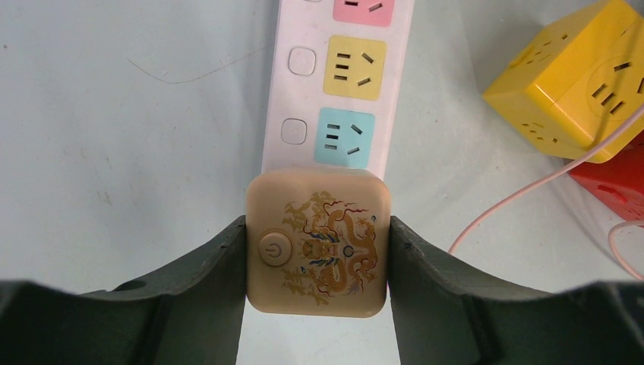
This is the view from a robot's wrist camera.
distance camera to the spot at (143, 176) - 25 centimeters
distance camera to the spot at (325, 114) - 20 centimeters
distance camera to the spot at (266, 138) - 21 centimeters
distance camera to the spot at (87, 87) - 24 centimeters
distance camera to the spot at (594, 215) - 23 centimeters
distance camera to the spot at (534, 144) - 22 centimeters
